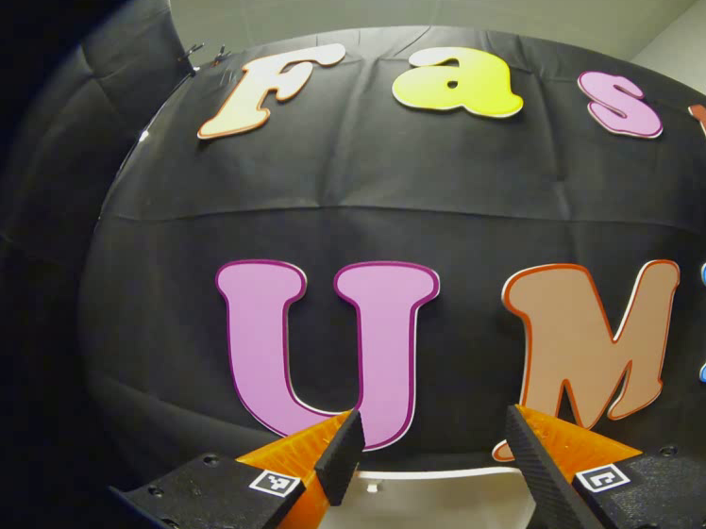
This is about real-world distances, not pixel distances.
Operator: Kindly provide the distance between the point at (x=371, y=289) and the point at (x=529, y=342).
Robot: Roughly 18.8 cm
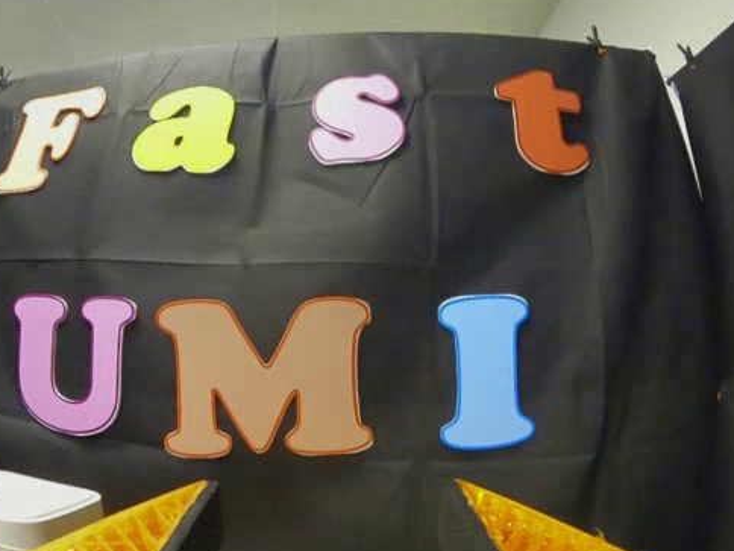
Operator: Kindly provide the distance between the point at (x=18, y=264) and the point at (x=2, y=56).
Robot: Roughly 227.9 cm
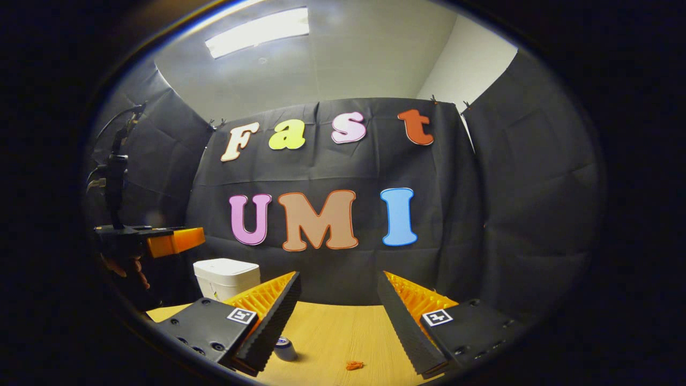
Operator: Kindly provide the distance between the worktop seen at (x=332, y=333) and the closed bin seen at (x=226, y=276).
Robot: Roughly 42.7 cm
